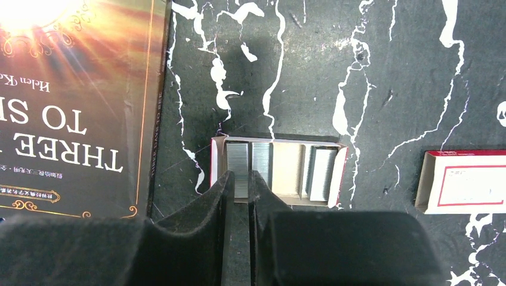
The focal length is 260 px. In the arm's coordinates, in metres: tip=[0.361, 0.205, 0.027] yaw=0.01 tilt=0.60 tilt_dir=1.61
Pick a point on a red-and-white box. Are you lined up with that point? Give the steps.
Red-and-white box: pixel (462, 177)
Spot straight below the gripper: (240, 171)
Error right in the image ≈ 0.134 m
Error up in the image ≈ -0.002 m
Image right, in the arm's axes = (cos(yaw), sin(yaw)) = (cos(0.01), sin(0.01)) = (1.000, 0.010)
Image up, in the arm's axes = (-sin(yaw), cos(yaw)) = (-0.010, 1.000)
Move = error right × image right + error up × image up = 0.134 × (1.000, 0.010) + (-0.002) × (-0.010, 1.000) = (0.134, -0.001) m
Target = tip + move = (0.361, 0.205) + (0.134, -0.001) = (0.495, 0.204) m
Length of the move = √(0.134² + (-0.001)²) = 0.134 m
Lined up (within 0.02 m)? 0.134 ≥ 0.02, so no
